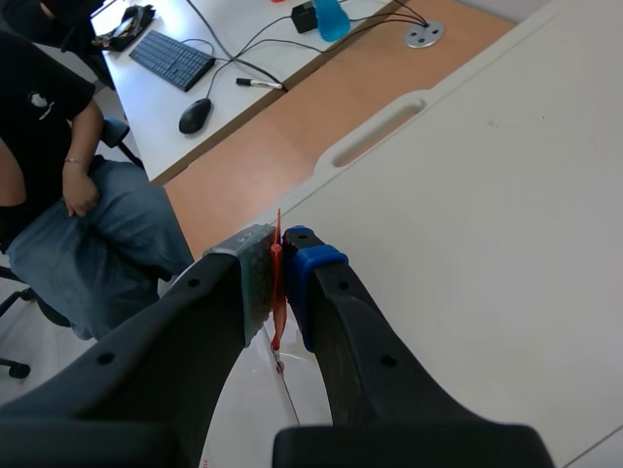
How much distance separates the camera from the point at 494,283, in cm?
25.2
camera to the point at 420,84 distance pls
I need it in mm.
666
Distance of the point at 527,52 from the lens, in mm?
333
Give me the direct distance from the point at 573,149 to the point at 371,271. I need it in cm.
17.3
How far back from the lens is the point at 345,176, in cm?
34.2
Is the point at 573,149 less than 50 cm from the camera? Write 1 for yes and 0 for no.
1
